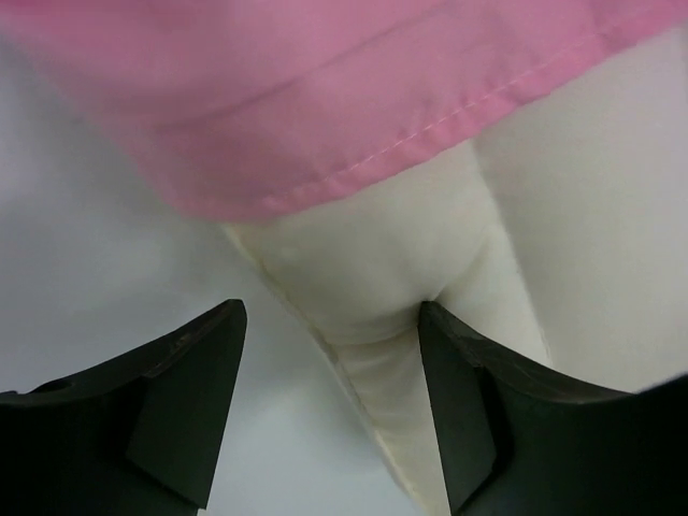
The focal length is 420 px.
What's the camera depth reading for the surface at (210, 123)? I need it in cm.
13.1 centimeters.

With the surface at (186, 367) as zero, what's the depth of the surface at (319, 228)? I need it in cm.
4.4 centimeters.

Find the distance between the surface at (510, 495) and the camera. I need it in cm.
7.2 centimeters.

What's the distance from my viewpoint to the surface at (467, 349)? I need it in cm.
9.6 centimeters.

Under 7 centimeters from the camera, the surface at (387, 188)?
No.

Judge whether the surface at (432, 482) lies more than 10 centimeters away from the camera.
Yes.

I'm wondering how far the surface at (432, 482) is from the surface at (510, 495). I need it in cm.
12.3 centimeters.

